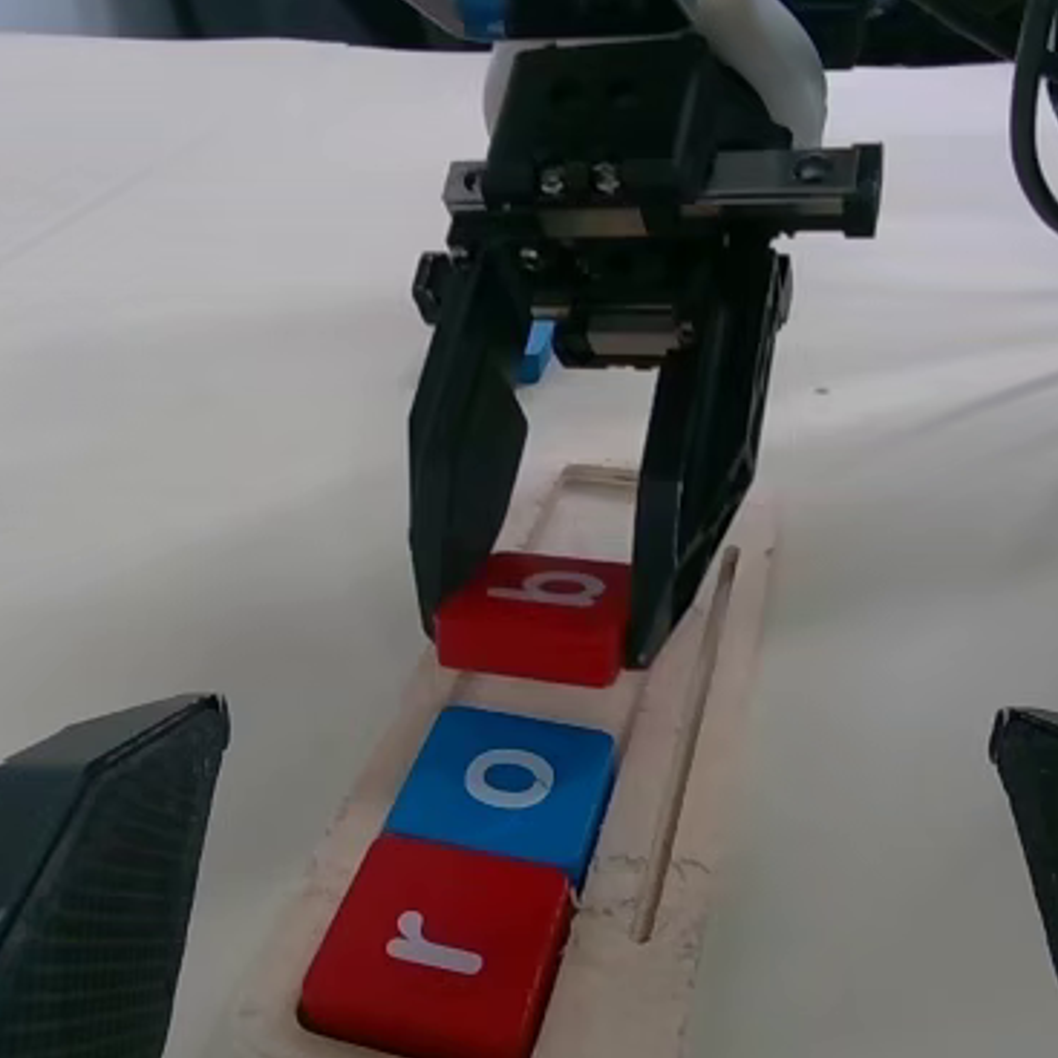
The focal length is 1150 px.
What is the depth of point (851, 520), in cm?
28.8
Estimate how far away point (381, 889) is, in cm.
17.4
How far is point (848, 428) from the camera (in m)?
0.325
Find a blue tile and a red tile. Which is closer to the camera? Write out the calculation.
Blue tile: at (505, 782), depth: about 18.9 cm
Red tile: at (433, 967), depth: about 16.4 cm
Comparison: 16.4 < 18.9
Answer: red tile
